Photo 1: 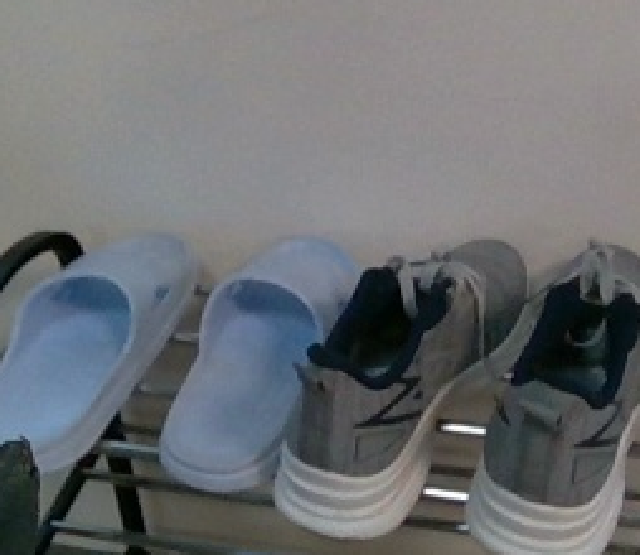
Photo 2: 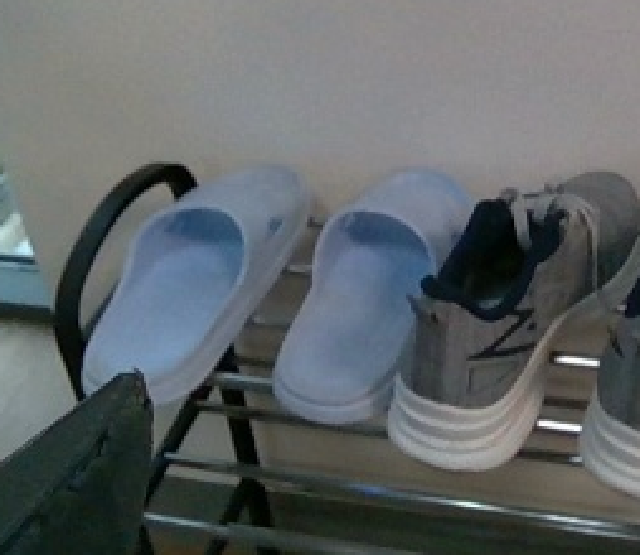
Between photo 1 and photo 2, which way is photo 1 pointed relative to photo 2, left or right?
Right.
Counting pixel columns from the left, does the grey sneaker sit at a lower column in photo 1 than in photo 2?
Yes.
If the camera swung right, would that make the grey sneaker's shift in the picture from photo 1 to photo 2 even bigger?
No.
